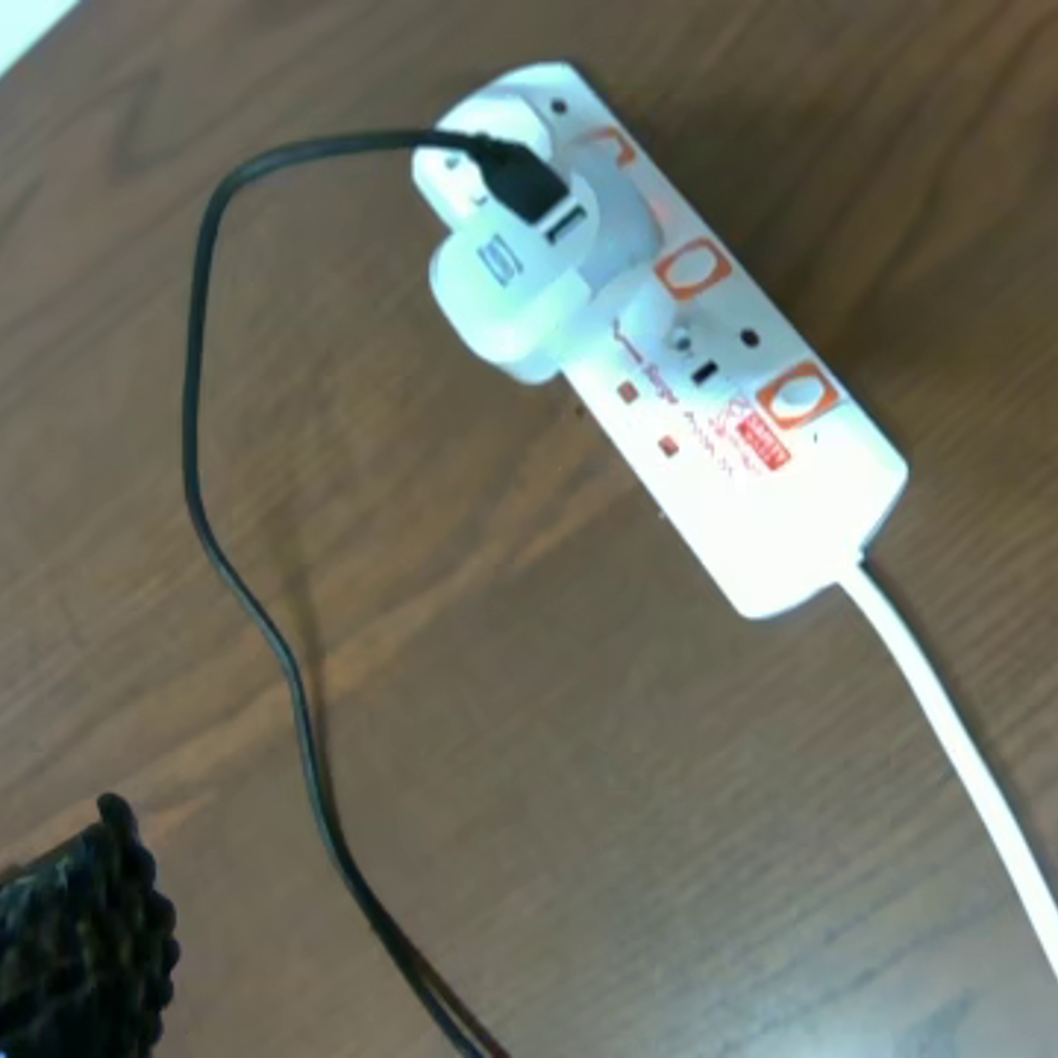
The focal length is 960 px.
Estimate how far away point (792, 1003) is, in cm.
28.2
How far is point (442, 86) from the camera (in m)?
0.37
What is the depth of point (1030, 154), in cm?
30.3
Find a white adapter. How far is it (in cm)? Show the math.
Position in the image: (603, 295)
Edges: (583, 397), (740, 264)
Size in the image = √((740 - 583)² + (397 - 264)²) = 206 px
True size ≈ 6.5 cm
Depth = focal length · true size / size in the image = 960 · 6.5 / 206 = 30.3 cm
